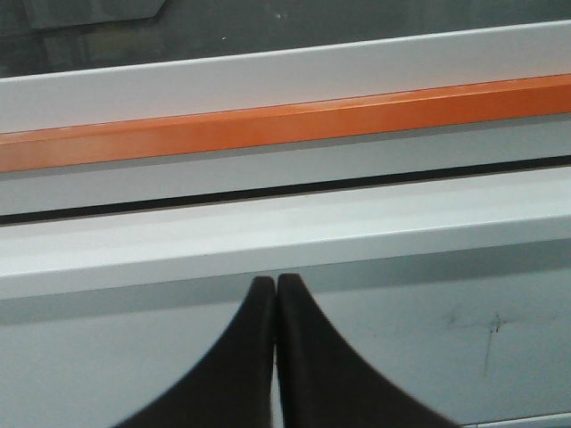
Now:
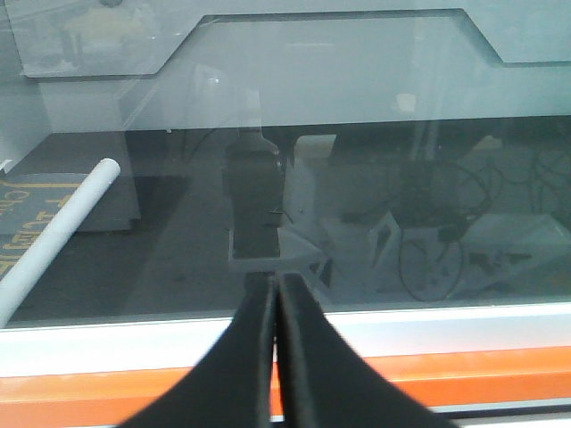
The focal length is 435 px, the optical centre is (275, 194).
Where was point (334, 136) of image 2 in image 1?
hidden
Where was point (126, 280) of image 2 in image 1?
hidden
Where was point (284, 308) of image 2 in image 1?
on the gripper
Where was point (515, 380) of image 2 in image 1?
[507, 95]
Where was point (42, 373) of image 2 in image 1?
[40, 128]
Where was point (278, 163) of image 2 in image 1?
hidden
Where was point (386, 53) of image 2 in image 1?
out of view
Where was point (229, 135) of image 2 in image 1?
hidden
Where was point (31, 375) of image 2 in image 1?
[29, 131]
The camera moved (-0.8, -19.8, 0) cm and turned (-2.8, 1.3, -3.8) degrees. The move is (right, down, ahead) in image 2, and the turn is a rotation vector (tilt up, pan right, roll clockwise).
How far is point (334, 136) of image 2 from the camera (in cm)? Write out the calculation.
In image 1: hidden, so can't triangulate
Estimated depth ≈ 92.6 cm
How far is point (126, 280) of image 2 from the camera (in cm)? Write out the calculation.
In image 1: hidden, so can't triangulate
Estimated depth ≈ 53.0 cm
